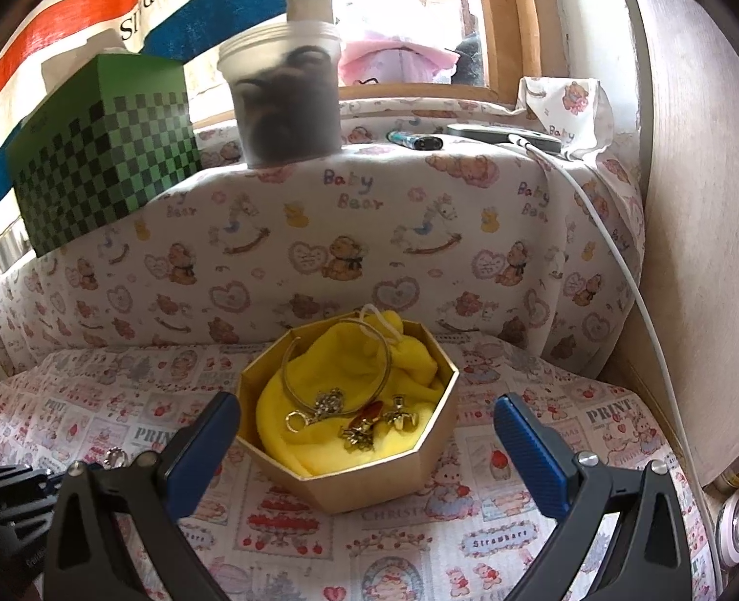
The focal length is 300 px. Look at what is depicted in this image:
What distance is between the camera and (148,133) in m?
0.163

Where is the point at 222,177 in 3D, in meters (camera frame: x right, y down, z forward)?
(-0.101, -0.085, 0.176)

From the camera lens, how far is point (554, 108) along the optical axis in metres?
0.203

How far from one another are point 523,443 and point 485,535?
7.8cm

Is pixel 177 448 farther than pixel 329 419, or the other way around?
pixel 329 419

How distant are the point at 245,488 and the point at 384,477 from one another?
0.090 m

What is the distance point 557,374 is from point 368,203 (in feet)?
0.682

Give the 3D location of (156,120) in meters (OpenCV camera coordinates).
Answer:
(-0.178, -0.153, 0.169)

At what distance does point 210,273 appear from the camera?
210 millimetres

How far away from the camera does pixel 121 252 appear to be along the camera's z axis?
0.192m

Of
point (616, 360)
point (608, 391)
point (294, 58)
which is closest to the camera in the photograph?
point (294, 58)

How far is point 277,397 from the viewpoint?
6.59 inches

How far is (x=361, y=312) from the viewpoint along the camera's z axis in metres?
0.195

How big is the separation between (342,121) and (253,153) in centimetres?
10.5

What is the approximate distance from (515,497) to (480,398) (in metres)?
0.077

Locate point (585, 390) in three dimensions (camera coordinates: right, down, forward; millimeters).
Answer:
(179, 74, 193)

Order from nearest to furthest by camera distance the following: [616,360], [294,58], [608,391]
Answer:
1. [294,58]
2. [608,391]
3. [616,360]

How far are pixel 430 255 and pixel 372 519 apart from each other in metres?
0.170

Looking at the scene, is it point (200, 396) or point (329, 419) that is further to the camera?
point (200, 396)

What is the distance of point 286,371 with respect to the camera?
0.596 ft

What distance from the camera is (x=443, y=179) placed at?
0.175 m

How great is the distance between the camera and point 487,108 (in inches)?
9.60
